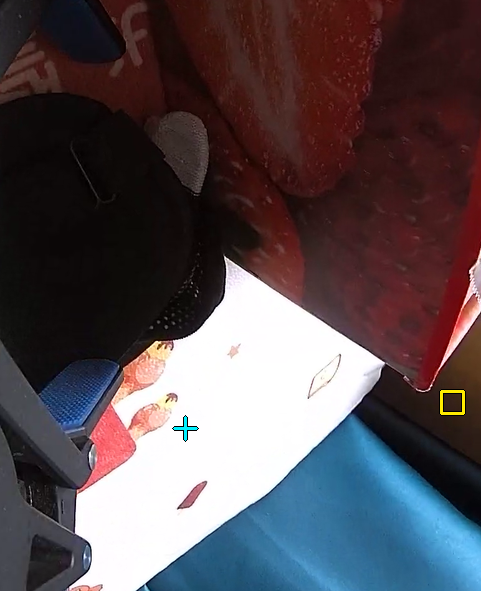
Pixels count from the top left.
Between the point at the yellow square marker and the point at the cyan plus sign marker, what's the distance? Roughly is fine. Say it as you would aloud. eighteen inches
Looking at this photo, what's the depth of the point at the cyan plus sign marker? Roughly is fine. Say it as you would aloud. thirteen inches
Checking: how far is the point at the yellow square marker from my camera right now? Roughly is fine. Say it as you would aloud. twenty-five inches
